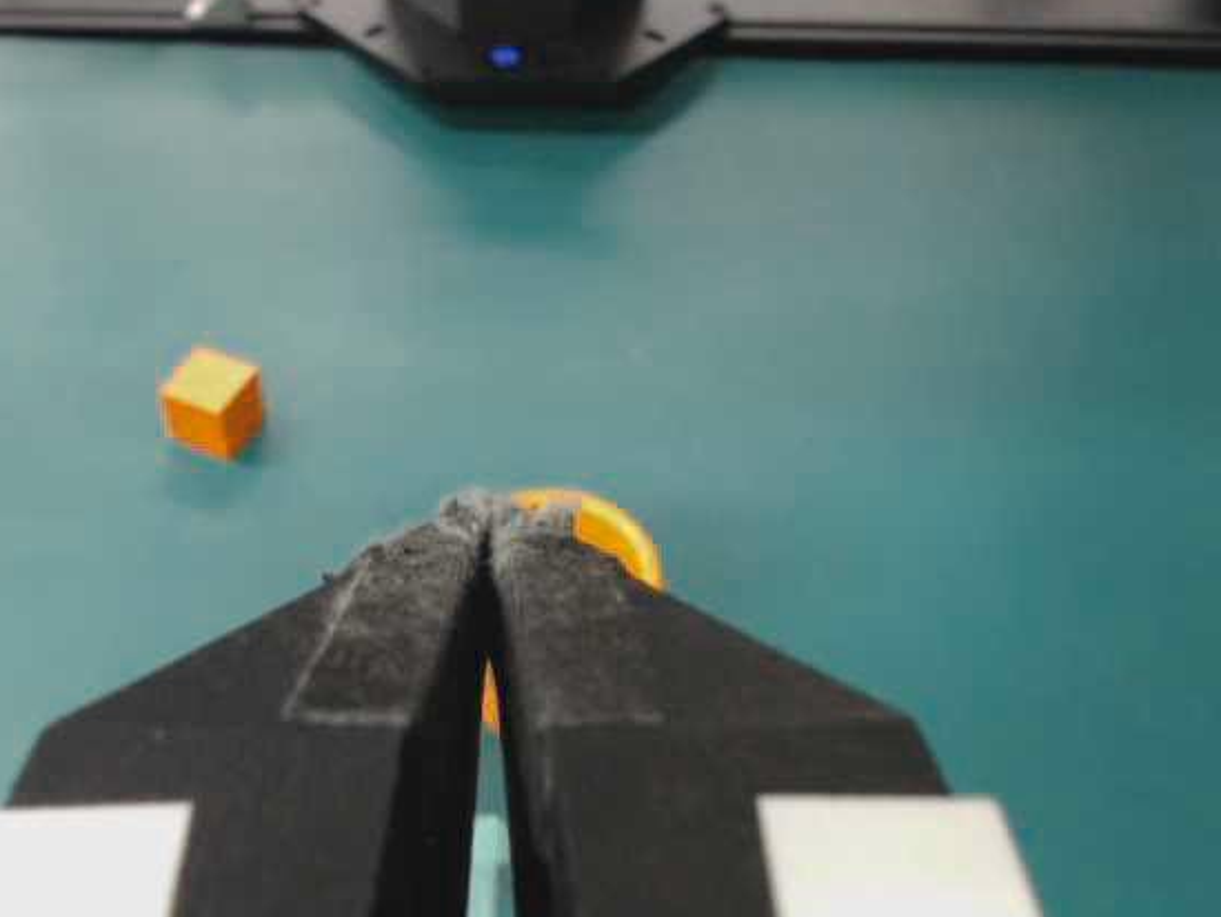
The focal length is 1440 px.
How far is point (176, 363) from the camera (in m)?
0.532
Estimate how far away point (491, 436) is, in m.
0.517
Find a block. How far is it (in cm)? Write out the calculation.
Pixel: (212, 400)
Endpoints: (165, 382), (263, 424)
Apparent span = √((263 - 165)² + (424 - 382)²) = 107 px
Real span ≈ 3.8 cm
Distance = focal length × real span / apparent span = 1440 × 3.8 / 107 = 51.1 cm
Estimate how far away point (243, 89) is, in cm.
64.6
